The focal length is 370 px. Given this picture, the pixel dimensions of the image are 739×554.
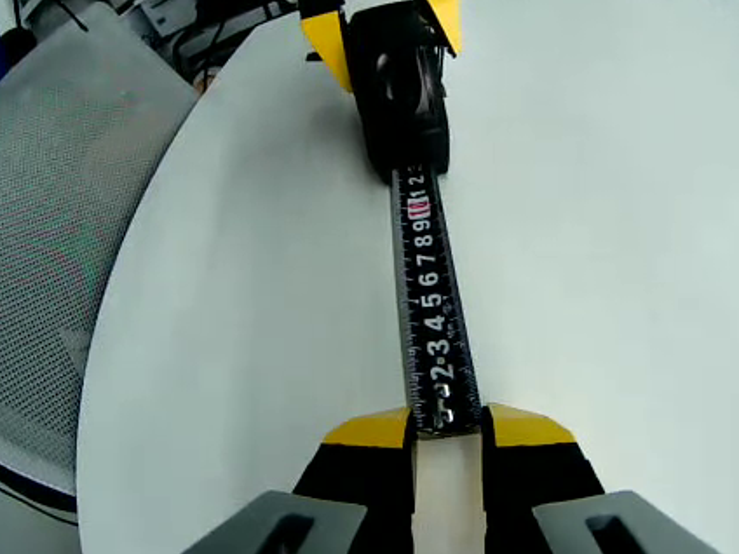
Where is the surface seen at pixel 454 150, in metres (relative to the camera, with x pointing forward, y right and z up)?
(0.201, 0.048, 0.073)

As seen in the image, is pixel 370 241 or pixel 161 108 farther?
pixel 161 108

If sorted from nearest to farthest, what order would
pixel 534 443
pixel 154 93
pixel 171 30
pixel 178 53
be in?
pixel 534 443 < pixel 154 93 < pixel 178 53 < pixel 171 30

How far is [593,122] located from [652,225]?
0.086 metres

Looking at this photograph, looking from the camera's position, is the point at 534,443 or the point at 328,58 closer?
the point at 534,443

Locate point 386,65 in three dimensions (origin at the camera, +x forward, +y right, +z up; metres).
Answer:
(0.157, 0.005, 0.101)

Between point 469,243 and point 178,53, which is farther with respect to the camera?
point 178,53

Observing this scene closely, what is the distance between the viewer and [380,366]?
0.148 meters

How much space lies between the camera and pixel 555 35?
0.258 meters

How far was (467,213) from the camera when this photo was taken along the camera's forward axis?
0.574 ft

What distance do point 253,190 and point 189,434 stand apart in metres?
0.156

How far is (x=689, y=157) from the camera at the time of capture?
15.0 centimetres

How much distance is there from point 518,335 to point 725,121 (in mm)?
233

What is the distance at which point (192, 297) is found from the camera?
0.656ft

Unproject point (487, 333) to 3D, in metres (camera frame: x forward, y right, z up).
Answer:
(0.141, 0.046, -0.023)

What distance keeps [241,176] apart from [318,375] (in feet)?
0.533

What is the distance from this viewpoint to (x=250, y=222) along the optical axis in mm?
219

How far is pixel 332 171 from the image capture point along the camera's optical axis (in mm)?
222

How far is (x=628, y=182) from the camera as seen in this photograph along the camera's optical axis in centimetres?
15.6

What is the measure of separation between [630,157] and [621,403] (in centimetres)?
14.0

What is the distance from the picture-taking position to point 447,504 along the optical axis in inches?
4.40

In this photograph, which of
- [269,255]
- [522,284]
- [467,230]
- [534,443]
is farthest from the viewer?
[269,255]

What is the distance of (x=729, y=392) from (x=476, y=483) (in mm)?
109
